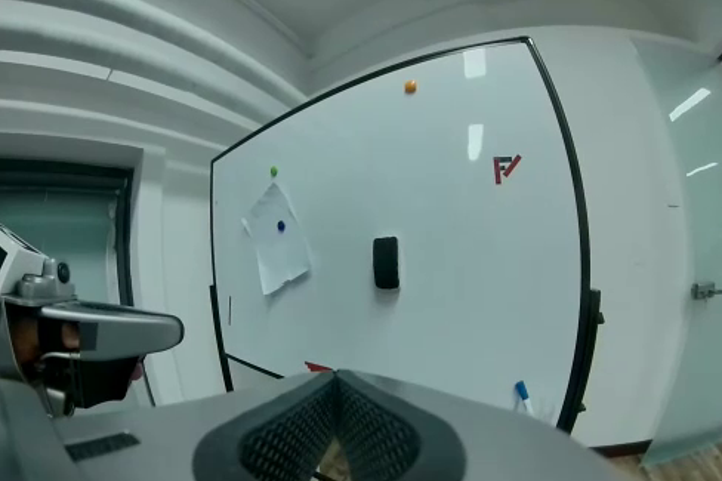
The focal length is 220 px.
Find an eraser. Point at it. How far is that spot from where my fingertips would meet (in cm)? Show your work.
Where the fingertips would meet: pixel (320, 363), depth ≈ 10.7 cm
Eraser: pixel (386, 262), depth ≈ 47.4 cm
Forward = object depth - fingertip depth = 47.4 - 10.7 = 36.7 cm
Right of the fingertips ≈ 11.9 cm
Down from the fingertips ≈ -4.3 cm
Total distance = sqrt(forward^2 + right^2 + down^2) = sqrt(36.7^2 + 11.9^2 + (-4.3)^2) = 38.8 cm
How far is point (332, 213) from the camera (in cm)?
58.3
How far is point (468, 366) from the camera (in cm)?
41.1
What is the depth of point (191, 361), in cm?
94.0
